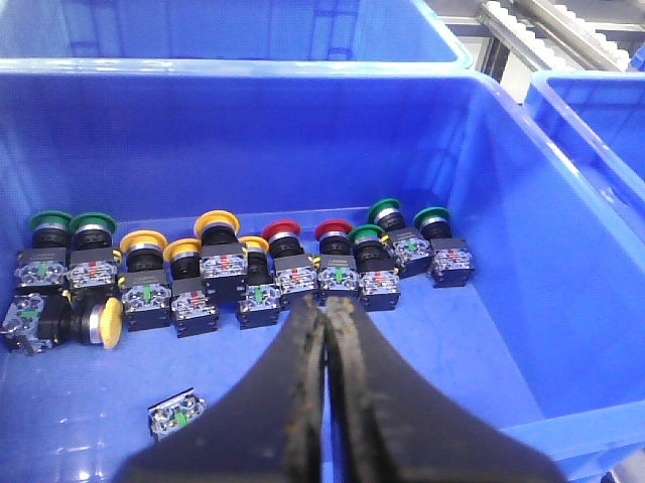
which is nearer, point <568, 22> or point <133, 298>
Point <133, 298> is closer to the camera.

Which object lies further away from the lens, point <349, 419> or point <409, 196>?
That would be point <409, 196>.

Point <246, 111> or point <592, 331>: which one is nearer the camera?
Pretty sure it's point <592, 331>.

